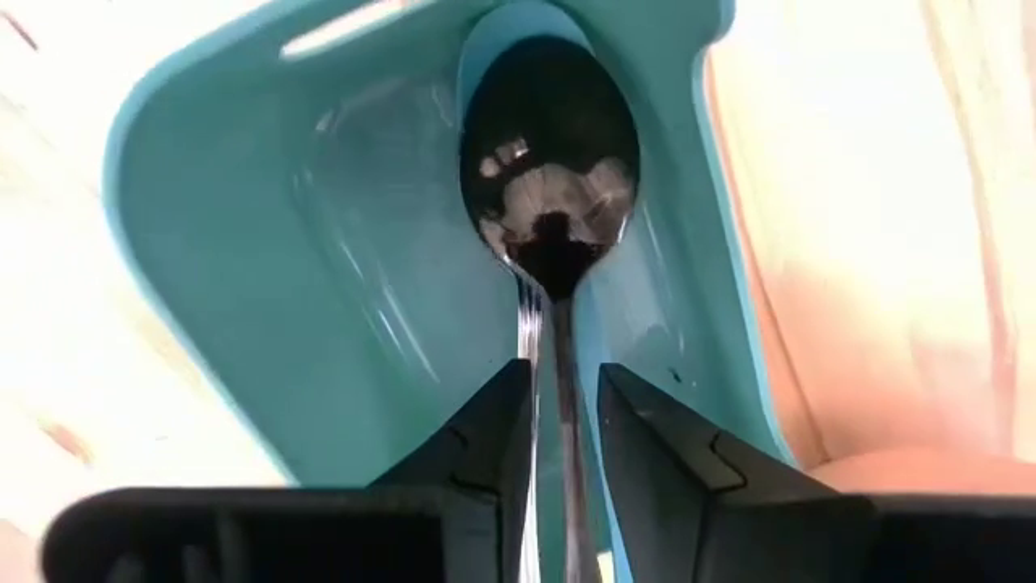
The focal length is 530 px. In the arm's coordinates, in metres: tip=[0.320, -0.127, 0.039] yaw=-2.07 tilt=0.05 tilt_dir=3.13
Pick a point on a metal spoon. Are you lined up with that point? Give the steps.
Metal spoon: pixel (547, 138)
Spot straight below the gripper: (561, 349)
Error right in the picture ≈ -0.004 m
Error up in the picture ≈ 0.047 m
Picture right, in the arm's axes = (cos(yaw), sin(yaw)) = (cos(-2.07), sin(-2.07)) = (-0.479, -0.878)
Picture up, in the arm's axes = (-sin(yaw), cos(yaw)) = (0.878, -0.479)
Move = error right × picture right + error up × picture up = -0.004 × (-0.479, -0.878) + 0.047 × (0.878, -0.479) = (0.043, -0.019) m
Goal = tip + move = (0.320, -0.127) + (0.043, -0.019) = (0.363, -0.146) m
Length of the move = √(0.043² + (-0.019)²) = 0.047 m
Lined up (within 0.02 m)? 0.047 ≥ 0.02, so no
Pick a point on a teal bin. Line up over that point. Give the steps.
Teal bin: pixel (326, 282)
Spot straight below the gripper: (561, 349)
Error right in the picture ≈ -0.059 m
Error up in the picture ≈ 0.009 m
Picture right, in the arm's axes = (cos(yaw), sin(yaw)) = (cos(-2.07), sin(-2.07)) = (-0.479, -0.878)
Picture up, in the arm's axes = (-sin(yaw), cos(yaw)) = (0.878, -0.479)
Move = error right × picture right + error up × picture up = -0.059 × (-0.479, -0.878) + 0.009 × (0.878, -0.479) = (0.036, 0.047) m
Goal = tip + move = (0.320, -0.127) + (0.036, 0.047) = (0.356, -0.080) m
Length of the move = √(0.036² + 0.047²) = 0.059 m
Lined up to begin with (within 0.02 m)? 0.059 ≥ 0.02, so no
